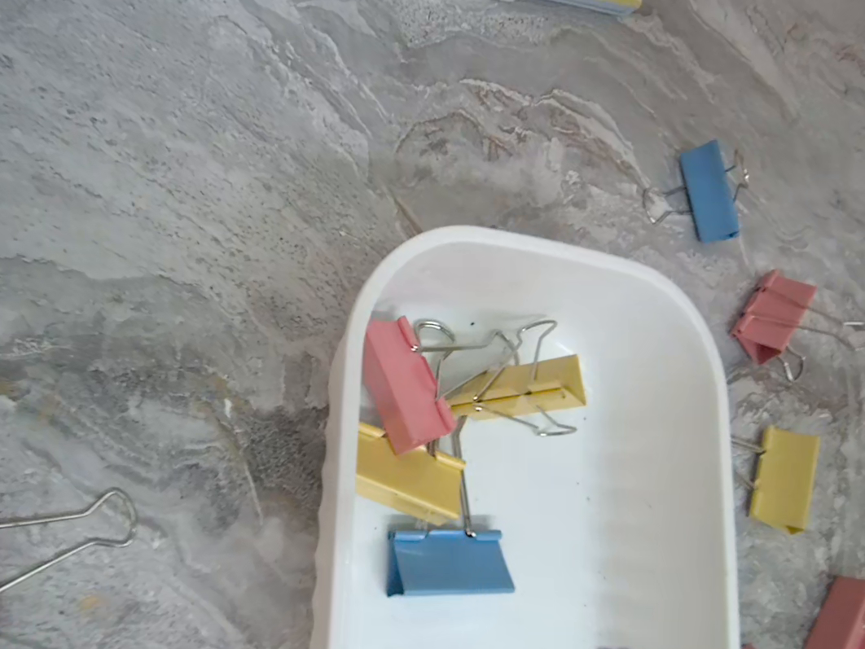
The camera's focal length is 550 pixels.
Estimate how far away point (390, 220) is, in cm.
25.1
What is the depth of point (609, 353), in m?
0.25
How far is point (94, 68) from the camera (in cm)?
21.6
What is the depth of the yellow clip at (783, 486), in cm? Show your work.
Real span ≈ 5.0 cm
Edge pixels: (778, 528), (791, 432)
Span in pixels = √((791 - 778)² + (528 - 432)²) = 97 px
Depth = focal length · real span / span in pixels = 550 · 5.0 / 97 = 28.4 cm
